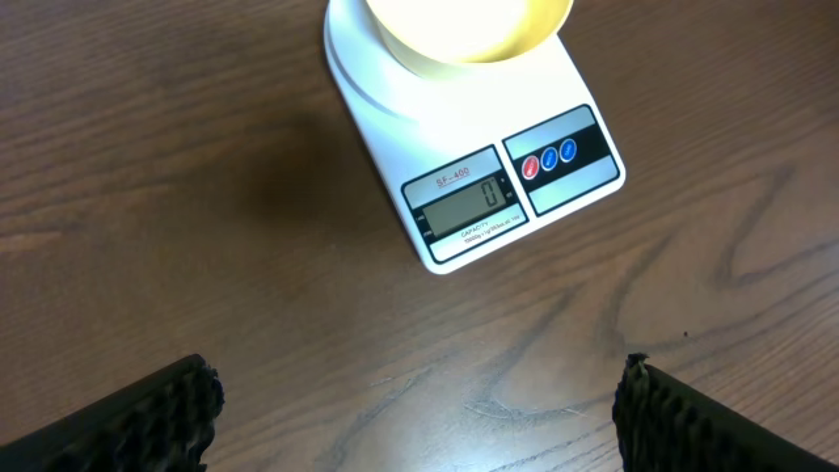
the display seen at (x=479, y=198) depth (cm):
27.2
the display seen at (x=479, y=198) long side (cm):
5.0
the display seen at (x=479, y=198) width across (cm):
2.1
